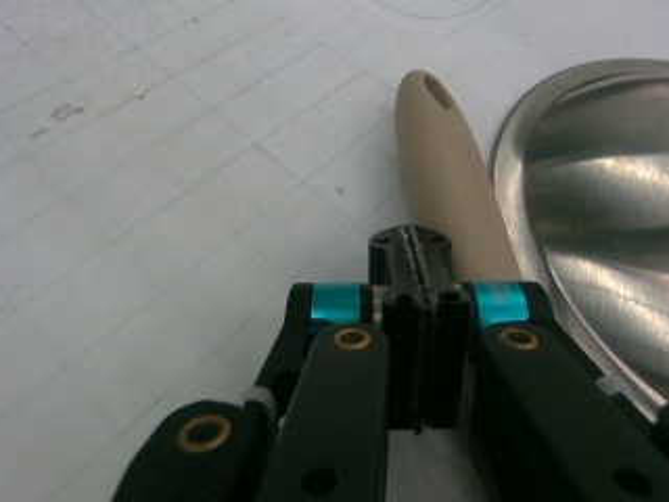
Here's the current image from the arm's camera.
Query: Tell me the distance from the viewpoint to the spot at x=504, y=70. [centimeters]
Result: 15 cm.
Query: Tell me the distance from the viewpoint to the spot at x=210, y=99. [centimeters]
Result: 14 cm.
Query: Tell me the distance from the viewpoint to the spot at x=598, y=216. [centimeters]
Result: 12 cm.
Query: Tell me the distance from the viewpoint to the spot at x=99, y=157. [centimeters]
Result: 13 cm.
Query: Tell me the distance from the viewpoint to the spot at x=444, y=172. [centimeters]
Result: 10 cm.
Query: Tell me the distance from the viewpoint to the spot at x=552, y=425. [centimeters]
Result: 5 cm.
